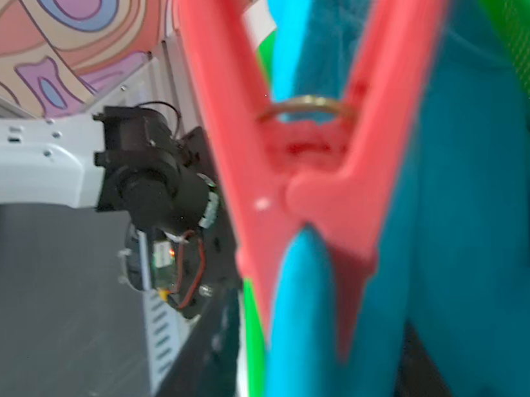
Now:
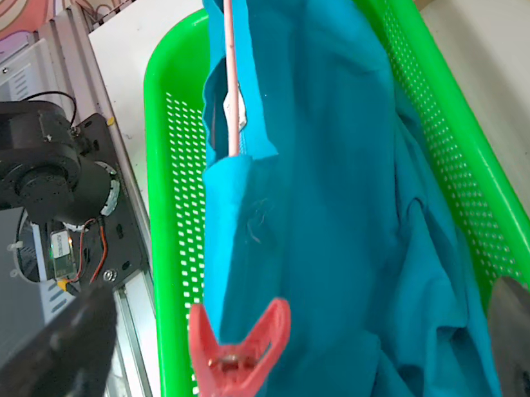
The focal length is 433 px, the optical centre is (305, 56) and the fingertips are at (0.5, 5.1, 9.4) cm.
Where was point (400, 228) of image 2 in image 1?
out of view
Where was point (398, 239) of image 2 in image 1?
out of view
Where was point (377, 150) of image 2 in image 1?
[502, 164]
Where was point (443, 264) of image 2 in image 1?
out of view
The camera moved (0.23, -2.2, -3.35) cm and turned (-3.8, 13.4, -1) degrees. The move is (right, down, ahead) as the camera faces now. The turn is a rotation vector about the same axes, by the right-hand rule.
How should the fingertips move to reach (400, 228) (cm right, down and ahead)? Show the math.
Match in image 1: out of view, so can't triangulate
Depth by eye ≈ 32.4 cm
Right of the camera ≈ 7.1 cm
Down from the camera ≈ 12.0 cm
Offset = (right, down, depth) − fingertips = (7.1, 12.0, 32.4) − (0.5, 5.1, 9.4) = (6.6, 6.9, 23.0) cm
Between the fingers? no
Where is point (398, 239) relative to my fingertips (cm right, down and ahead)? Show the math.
Match in image 1: out of view, so can't triangulate
Depth by eye ≈ 32.1 cm
Right of the camera ≈ 6.9 cm
Down from the camera ≈ 12.7 cm
Offset = (right, down, depth) − fingertips = (6.9, 12.7, 32.1) − (0.5, 5.1, 9.4) = (6.4, 7.6, 22.7) cm
Between the fingers? no
